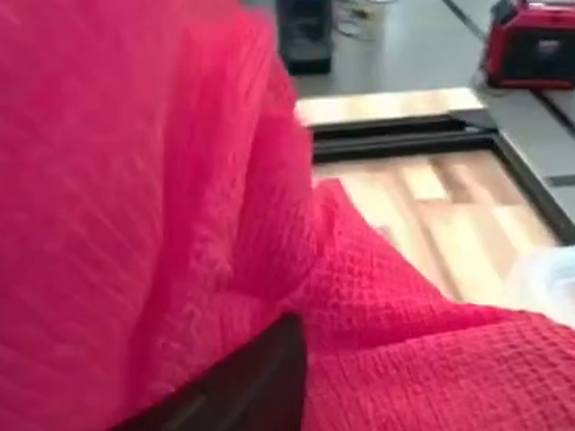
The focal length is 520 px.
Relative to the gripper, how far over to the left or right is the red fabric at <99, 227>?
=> Left 2.1 inches
